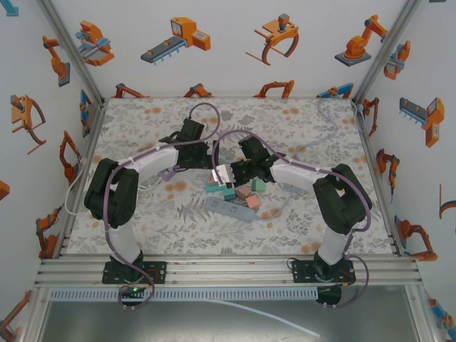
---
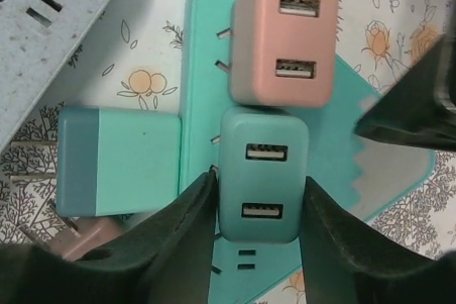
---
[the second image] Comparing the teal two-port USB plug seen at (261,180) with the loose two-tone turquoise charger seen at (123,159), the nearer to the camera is the teal two-port USB plug.
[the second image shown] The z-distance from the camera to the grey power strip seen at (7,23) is 5.1 inches.
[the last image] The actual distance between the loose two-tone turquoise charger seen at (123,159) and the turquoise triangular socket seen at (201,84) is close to 1.6 inches.
